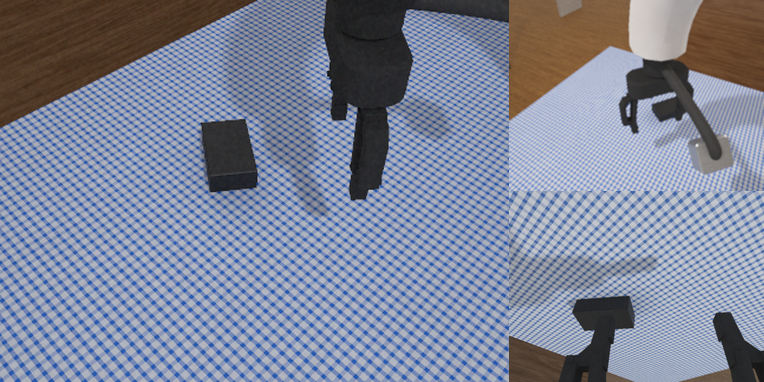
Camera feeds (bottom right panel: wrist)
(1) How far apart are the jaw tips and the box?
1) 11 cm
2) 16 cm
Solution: 1) 11 cm
